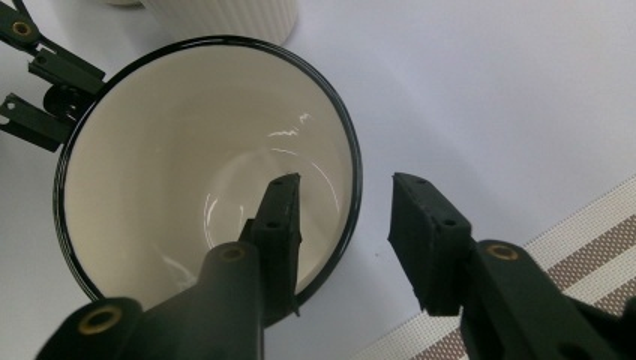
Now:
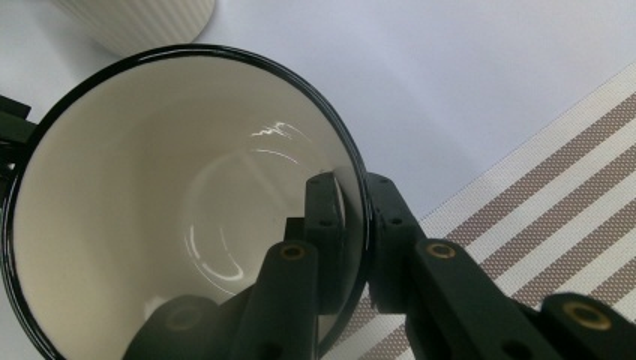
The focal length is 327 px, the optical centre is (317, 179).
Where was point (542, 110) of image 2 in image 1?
out of view
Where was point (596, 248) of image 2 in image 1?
out of view
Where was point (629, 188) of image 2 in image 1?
out of view
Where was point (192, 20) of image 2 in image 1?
[276, 31]
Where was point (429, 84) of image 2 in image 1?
[520, 107]
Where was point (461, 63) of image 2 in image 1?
[556, 87]
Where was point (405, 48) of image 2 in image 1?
[494, 69]
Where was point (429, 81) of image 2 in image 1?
[520, 104]
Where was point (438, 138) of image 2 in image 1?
[531, 165]
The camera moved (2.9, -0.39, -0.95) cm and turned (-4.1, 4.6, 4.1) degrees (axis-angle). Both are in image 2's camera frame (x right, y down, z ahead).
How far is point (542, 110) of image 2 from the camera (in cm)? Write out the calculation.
Same point in image 1: out of view, so can't triangulate
Estimated depth ~ 19.5 cm
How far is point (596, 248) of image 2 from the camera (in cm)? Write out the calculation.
Same point in image 1: out of view, so can't triangulate
Estimated depth ~ 17.8 cm
